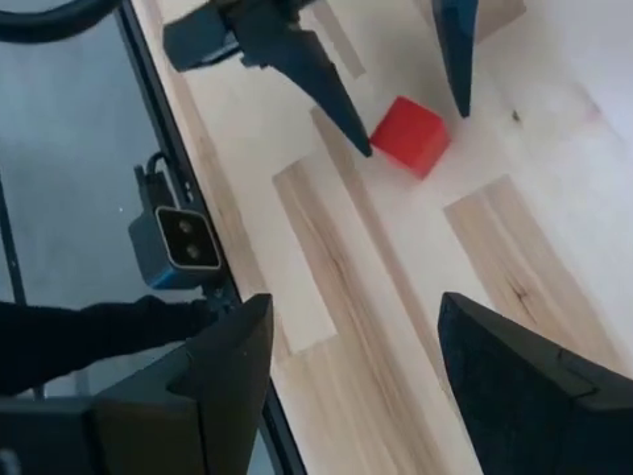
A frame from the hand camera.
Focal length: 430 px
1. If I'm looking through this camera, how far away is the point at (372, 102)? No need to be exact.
The point at (372, 102) sits about 0.27 meters away.
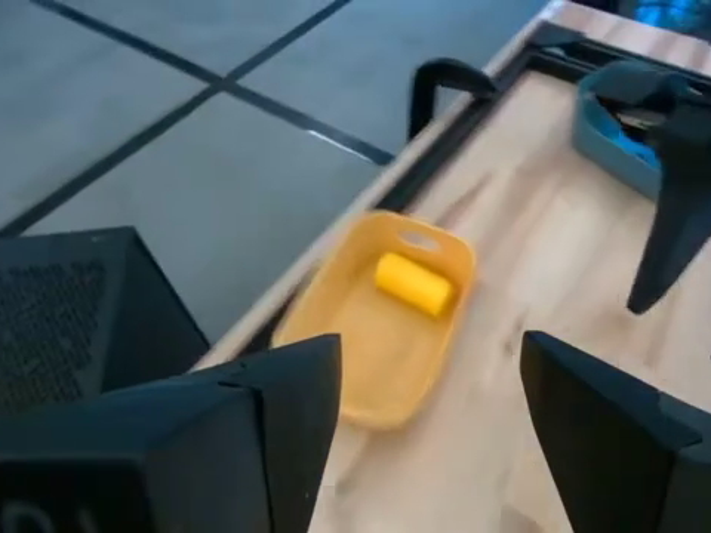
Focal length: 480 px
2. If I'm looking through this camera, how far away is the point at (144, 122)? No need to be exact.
The point at (144, 122) sits about 1.91 meters away.
